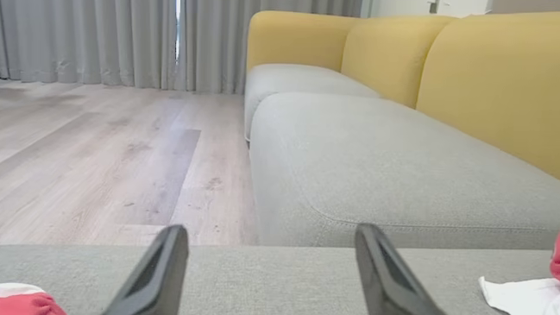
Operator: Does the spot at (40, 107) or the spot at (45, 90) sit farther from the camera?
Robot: spot at (45, 90)
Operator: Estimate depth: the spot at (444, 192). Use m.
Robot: 0.66
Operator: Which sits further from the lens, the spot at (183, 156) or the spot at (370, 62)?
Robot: spot at (370, 62)
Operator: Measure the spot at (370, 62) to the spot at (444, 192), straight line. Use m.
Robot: 1.63
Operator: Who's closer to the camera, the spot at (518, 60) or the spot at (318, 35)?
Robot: spot at (518, 60)
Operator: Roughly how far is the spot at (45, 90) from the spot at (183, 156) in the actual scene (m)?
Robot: 1.84
